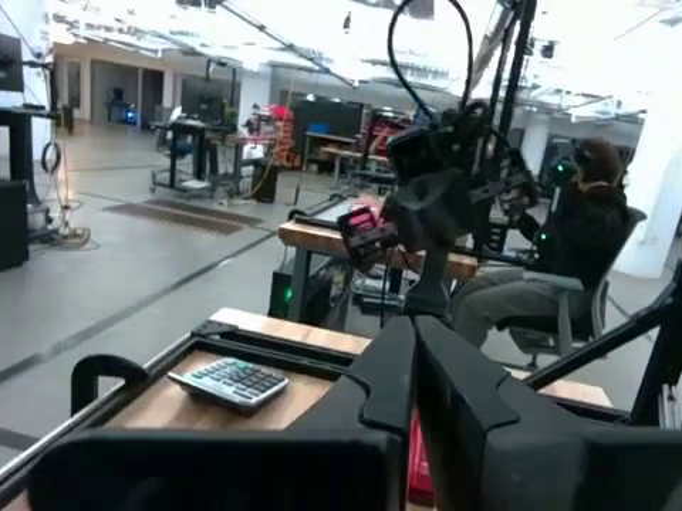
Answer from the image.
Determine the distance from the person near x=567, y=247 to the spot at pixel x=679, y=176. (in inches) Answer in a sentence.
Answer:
The distance of the person near x=567, y=247 from the spot at pixel x=679, y=176 is about 151.2 in.
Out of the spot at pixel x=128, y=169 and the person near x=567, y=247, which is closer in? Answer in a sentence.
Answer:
Of the spot at pixel x=128, y=169 and the person near x=567, y=247, nearest the camera position is the person near x=567, y=247.
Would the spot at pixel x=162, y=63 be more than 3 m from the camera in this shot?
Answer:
Yes.
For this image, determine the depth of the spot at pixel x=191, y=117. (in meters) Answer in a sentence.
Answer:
The spot at pixel x=191, y=117 has a depth from the camera of 5.465 m.
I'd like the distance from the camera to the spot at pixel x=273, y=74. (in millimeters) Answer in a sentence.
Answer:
The distance between the lens and the spot at pixel x=273, y=74 is 5235 mm.
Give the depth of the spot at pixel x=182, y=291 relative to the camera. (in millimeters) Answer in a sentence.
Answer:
Seen from the camera, the spot at pixel x=182, y=291 lies at a depth of 3362 mm.
